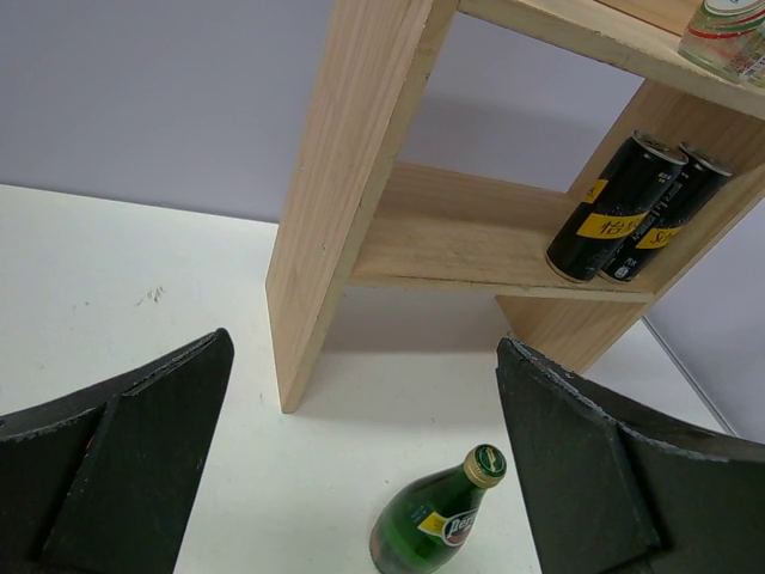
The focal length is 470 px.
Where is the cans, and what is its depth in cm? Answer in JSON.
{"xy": [610, 209], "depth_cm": 43.2}
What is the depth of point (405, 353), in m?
0.64
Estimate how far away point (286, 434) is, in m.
0.49
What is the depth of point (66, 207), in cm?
61.2
